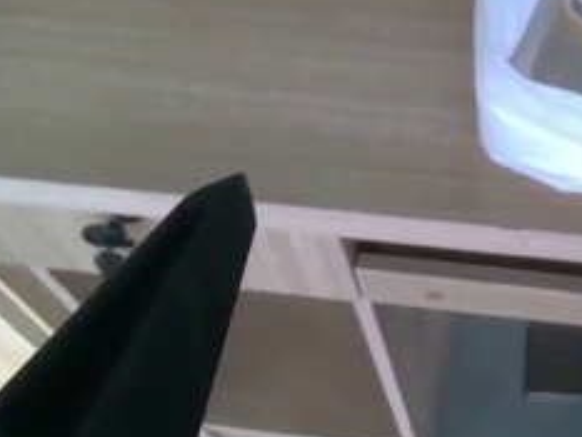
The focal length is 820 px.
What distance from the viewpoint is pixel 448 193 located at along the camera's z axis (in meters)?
0.455

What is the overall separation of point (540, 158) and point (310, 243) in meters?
0.176

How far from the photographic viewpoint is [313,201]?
47.1 centimetres

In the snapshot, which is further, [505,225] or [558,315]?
[558,315]

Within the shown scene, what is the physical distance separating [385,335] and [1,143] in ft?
1.067

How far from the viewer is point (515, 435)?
1049 mm

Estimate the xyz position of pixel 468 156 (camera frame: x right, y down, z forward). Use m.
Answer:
(0.102, -0.036, 0.467)

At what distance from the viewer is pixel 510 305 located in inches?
21.56

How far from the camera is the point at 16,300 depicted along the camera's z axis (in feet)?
2.482

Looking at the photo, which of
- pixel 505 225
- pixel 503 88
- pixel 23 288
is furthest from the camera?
pixel 23 288

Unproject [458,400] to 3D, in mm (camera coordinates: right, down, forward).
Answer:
(225, 247, 1094)

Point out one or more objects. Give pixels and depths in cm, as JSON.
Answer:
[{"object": "bag", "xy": [528, 93], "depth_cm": 37.5}]

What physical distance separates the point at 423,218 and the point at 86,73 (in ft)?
0.798

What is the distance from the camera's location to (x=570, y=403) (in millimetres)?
1052

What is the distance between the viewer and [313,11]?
21.99 inches

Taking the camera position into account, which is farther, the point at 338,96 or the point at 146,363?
the point at 338,96

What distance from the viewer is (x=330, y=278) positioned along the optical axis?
57.4cm

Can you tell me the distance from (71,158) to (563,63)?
0.296 metres
